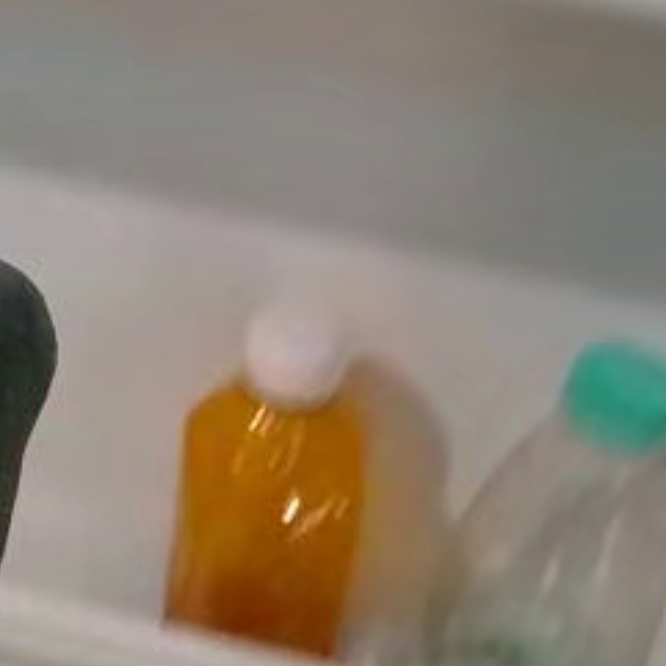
Judging by the image, how wide do you think the white cap is?

29 millimetres.

Can you estimate how far the white cap @ column 294, row 352 is from the orange bottle @ column 269, row 520?

53 millimetres.

How far away from the viewer does the white cap sit?

309 millimetres.

